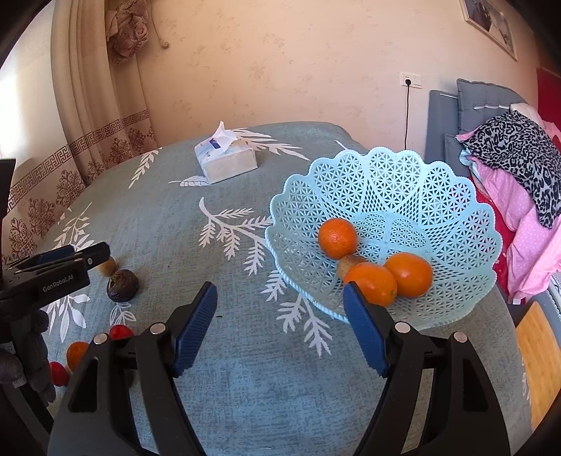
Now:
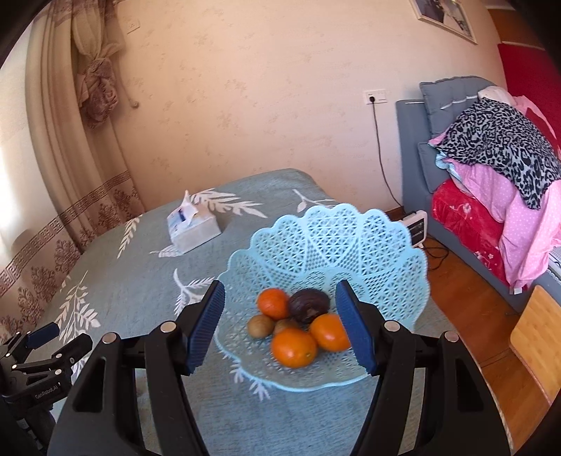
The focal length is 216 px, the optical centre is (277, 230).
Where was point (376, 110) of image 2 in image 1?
[409, 93]
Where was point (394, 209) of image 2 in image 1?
hidden
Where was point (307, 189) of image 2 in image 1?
[349, 142]
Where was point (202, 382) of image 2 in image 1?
[237, 331]
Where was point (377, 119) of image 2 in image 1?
[409, 102]
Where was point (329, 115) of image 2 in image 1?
[363, 87]
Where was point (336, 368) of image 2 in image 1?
[417, 313]
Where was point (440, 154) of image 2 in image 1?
[465, 151]
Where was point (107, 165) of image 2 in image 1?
[125, 102]
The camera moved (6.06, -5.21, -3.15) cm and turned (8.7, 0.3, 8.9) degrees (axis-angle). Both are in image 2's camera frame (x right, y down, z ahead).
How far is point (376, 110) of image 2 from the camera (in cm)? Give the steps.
Same point in image 1: (409, 93)
Lens distortion: too large to triangulate
Depth ≈ 111.2 cm
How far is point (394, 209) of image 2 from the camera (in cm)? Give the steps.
Same point in image 1: hidden, so can't triangulate
Depth ≈ 148.2 cm
